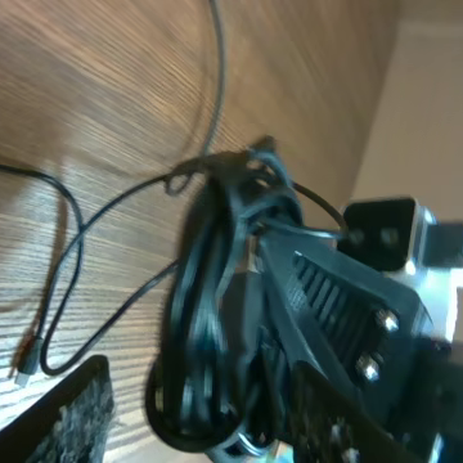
Q: What is the lateral distance, with direction, from the gripper tips to the smaller plug seen at 28,365?
A: 10 centimeters to the left
Q: How far does the TCP still need to travel forward to reach the level of the smaller plug seen at 28,365?
A: 11 centimeters
